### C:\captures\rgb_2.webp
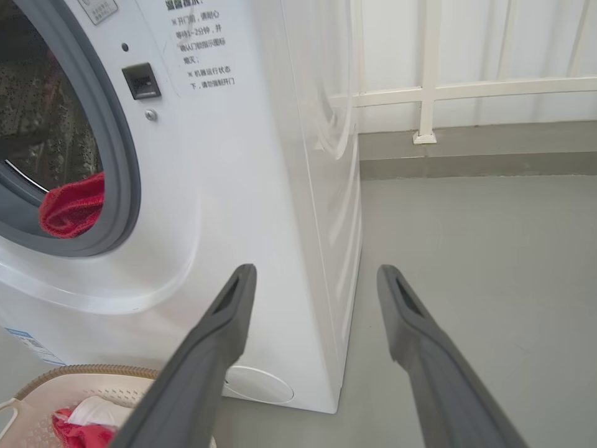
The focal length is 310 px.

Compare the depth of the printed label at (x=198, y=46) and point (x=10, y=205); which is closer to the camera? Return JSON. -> {"result": "printed label at (x=198, y=46)"}
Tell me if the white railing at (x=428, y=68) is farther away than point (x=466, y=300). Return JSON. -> {"result": true}
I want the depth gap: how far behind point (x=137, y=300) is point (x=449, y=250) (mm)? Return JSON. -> {"result_mm": 298}
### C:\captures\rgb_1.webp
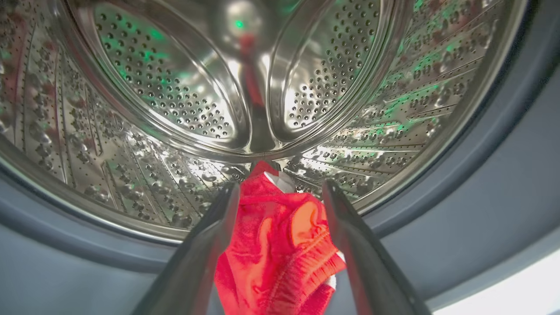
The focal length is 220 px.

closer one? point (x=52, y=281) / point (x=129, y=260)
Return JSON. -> {"result": "point (x=52, y=281)"}
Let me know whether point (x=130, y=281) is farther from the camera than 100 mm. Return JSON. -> {"result": true}
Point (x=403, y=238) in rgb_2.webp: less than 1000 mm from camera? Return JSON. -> {"result": true}
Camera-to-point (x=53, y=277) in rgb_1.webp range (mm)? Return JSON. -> {"result_mm": 127}
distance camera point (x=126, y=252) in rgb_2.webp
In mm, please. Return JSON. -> {"result_mm": 322}
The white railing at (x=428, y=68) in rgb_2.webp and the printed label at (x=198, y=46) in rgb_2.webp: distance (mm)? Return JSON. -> {"result_mm": 834}
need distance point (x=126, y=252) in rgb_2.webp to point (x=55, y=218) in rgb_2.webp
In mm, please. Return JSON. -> {"result_mm": 90}
